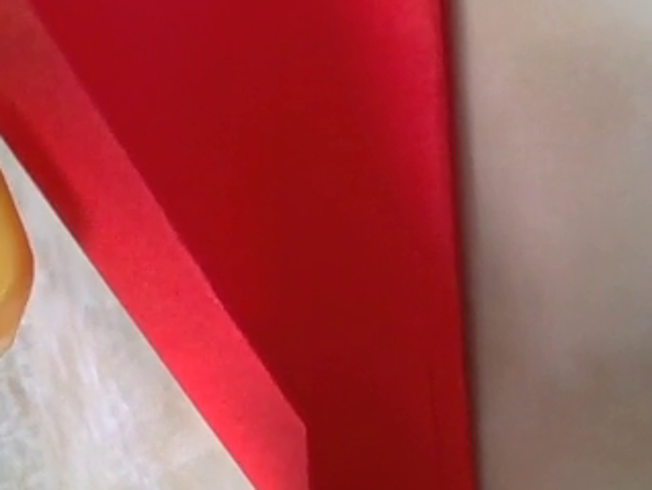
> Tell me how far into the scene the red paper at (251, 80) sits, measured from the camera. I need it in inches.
Approximately 3.1 in.
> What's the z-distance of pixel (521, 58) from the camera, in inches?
Pixel (521, 58) sits about 2.6 in away.
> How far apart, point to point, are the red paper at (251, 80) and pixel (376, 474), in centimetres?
4.2 cm
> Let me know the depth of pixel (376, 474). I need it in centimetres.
It's 8.3 cm away.
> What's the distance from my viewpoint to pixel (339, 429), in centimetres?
Pixel (339, 429) sits about 8.4 cm away.
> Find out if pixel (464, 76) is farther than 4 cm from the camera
yes
